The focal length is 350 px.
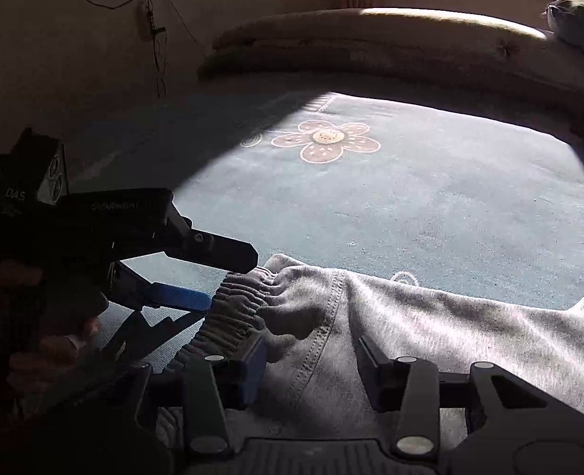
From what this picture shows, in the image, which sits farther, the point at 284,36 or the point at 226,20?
the point at 226,20

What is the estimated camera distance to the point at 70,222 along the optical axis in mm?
157

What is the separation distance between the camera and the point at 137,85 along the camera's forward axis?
1432mm

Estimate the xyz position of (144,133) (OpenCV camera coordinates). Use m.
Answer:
(-0.336, -0.241, 0.726)

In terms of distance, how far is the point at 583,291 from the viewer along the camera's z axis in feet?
0.788

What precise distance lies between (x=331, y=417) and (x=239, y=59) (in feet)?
3.922

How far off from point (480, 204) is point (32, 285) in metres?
0.419

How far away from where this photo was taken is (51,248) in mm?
161

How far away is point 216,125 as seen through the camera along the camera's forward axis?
67.4 centimetres

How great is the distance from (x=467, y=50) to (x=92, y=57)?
142.6 centimetres

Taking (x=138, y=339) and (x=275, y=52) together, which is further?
(x=275, y=52)

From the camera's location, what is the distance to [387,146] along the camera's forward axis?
493 mm

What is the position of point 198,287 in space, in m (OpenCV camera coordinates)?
(-0.086, 0.045, 0.311)

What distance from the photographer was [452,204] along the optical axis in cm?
36.4

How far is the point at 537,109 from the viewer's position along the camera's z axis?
63.0 centimetres

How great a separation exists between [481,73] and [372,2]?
1.723 m

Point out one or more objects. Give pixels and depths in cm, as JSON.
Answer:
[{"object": "teal bed cover", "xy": [418, 202], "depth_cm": 37.0}, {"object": "grey sweatpants", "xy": [442, 339], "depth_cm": 19.3}]
